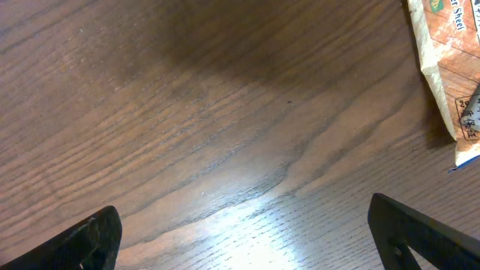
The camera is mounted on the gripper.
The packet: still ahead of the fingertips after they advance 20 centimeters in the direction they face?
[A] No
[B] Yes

A

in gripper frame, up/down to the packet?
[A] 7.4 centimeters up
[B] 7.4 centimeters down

A

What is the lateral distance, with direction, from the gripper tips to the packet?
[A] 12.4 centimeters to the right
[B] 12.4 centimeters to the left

A

